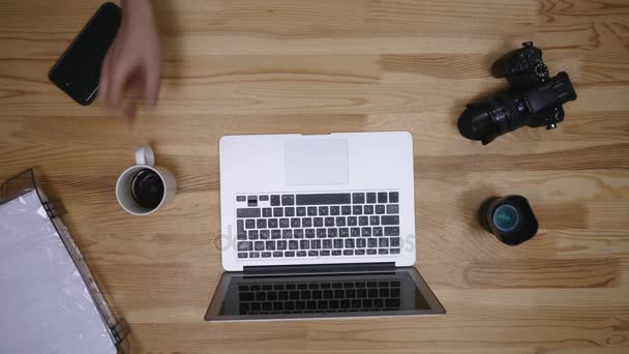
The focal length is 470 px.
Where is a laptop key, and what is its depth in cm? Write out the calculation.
Position in the image: (324, 199)
Edges: (297, 200), (350, 198)
Size in the image = sqrt((350 - 297)**2 + (200 - 198)**2) = 53 px
Physical size ~ 8.9 cm
Distance from the camera = focal length * physical size / size in the image = 470 * 8.9 / 53 = 78.9 cm
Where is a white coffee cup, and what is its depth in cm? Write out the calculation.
Position in the image: (128, 177)
Edges: (127, 211), (154, 155)
Size in the image = sqrt((154 - 127)**2 + (211 - 155)**2) = 62 px
Physical size ~ 10.0 cm
Distance from the camera = focal length * physical size / size in the image = 470 * 10.0 / 62 = 75.8 cm
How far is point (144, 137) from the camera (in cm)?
81.5
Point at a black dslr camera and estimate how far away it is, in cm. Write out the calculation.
Position in the image: (519, 98)
Edges: (462, 135), (563, 71)
Size in the image = sqrt((563 - 462)**2 + (135 - 71)**2) = 120 px
Physical size ~ 18.9 cm
Distance from the camera = focal length * physical size / size in the image = 470 * 18.9 / 120 = 74.0 cm
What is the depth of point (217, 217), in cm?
82.1
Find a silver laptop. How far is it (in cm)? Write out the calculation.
Position in the image: (318, 227)
Edges: (222, 220), (413, 235)
Size in the image = sqrt((413 - 222)**2 + (235 - 220)**2) = 192 px
Physical size ~ 32.2 cm
Distance from the camera = focal length * physical size / size in the image = 470 * 32.2 / 192 = 78.8 cm
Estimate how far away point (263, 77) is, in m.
0.820
